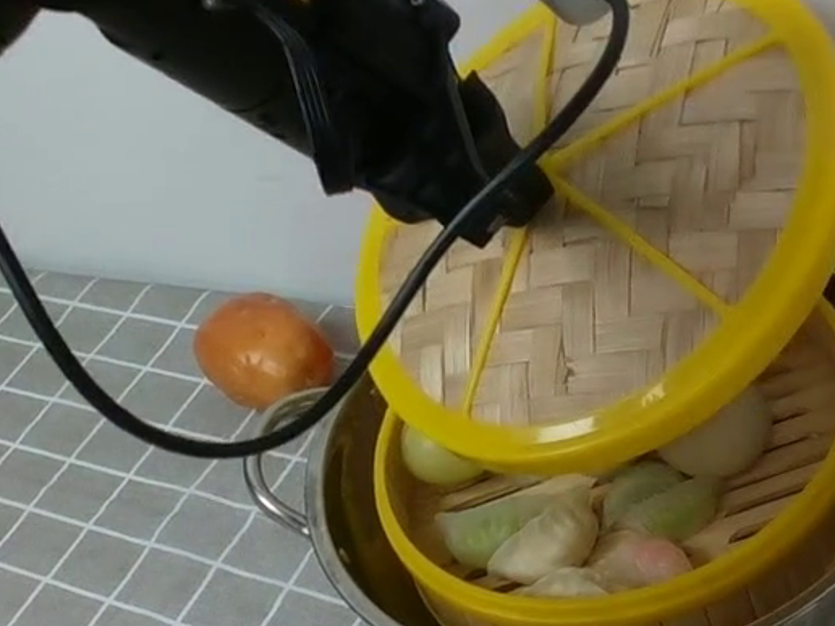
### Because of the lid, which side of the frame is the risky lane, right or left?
right

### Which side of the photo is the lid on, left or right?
right

